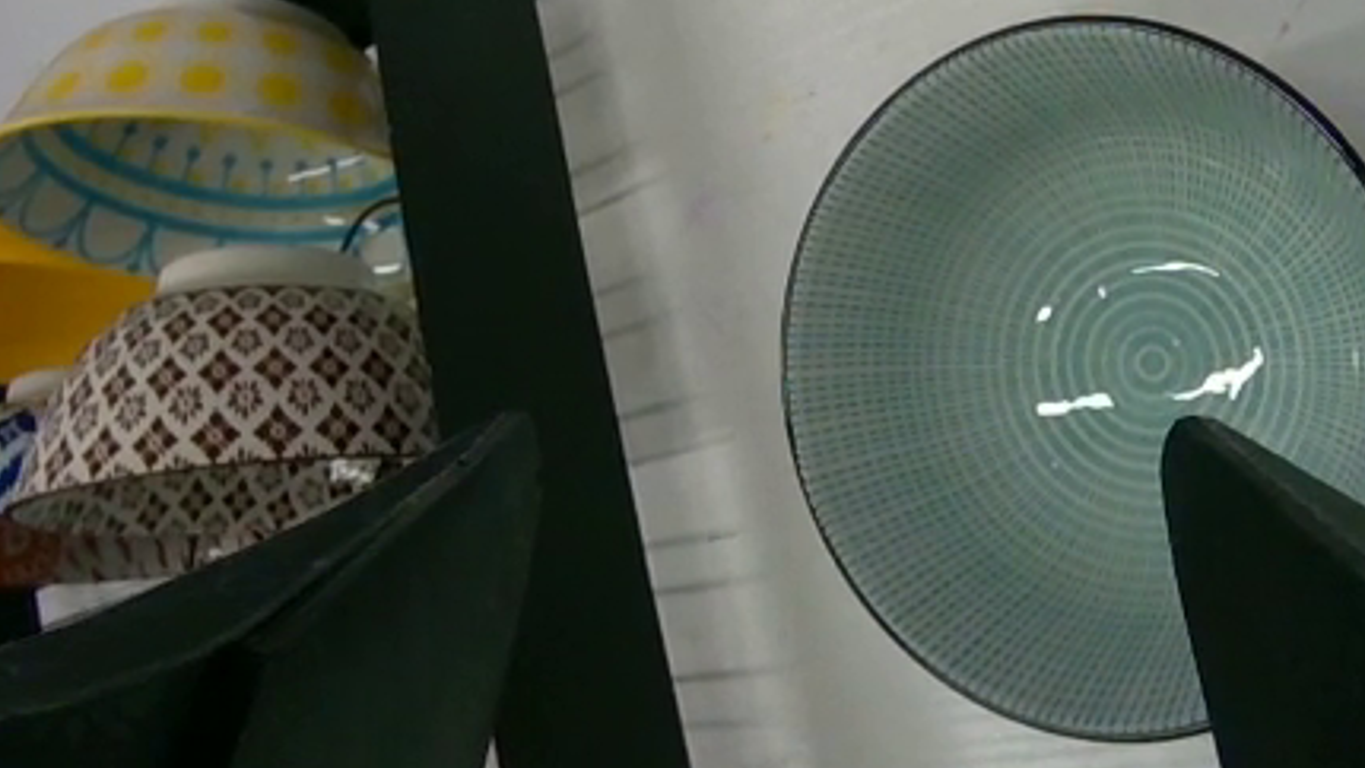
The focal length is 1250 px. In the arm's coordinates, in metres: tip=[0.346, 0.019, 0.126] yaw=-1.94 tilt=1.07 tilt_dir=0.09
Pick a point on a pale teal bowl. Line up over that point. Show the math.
Pale teal bowl: at (1106, 372)
Where the gripper would land: (1222, 404)
Offset right in the image ≈ -0.021 m
Offset up in the image ≈ 0.006 m
Image right, in the arm's axes = (cos(yaw), sin(yaw)) = (cos(-1.94), sin(-1.94)) = (-0.361, -0.933)
Image up, in the arm's axes = (-sin(yaw), cos(yaw)) = (0.933, -0.361)
Move = offset right · image right + offset up · image up = -0.021 · (-0.361, -0.933) + 0.006 · (0.933, -0.361) = (0.013, 0.017) m
New position = tip + move = (0.346, 0.019) + (0.013, 0.017) = (0.359, 0.036) m
Distance to move = √(0.013² + 0.017²) = 0.021 m
Lined up already (within 0.02 m)? 0.021 ≥ 0.02, so no
